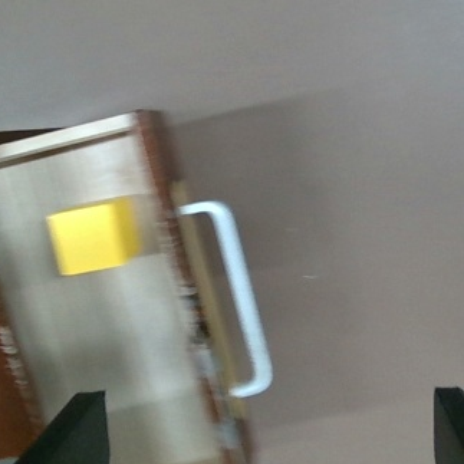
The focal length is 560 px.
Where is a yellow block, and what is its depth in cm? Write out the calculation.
Pixel: (95, 237)
Opposite edges: (54, 246), (136, 228)
Size in the image = sqrt((136 - 54)**2 + (246 - 228)**2) = 84 px
Real size ~ 6.4 cm
Distance from the camera = focal length * real size / size in the image = 560 * 6.4 / 84 = 42.7 cm
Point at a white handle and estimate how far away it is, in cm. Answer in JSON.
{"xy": [226, 230], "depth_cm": 46.4}
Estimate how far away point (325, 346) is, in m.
0.608
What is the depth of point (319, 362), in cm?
61.1
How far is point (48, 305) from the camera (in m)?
0.471
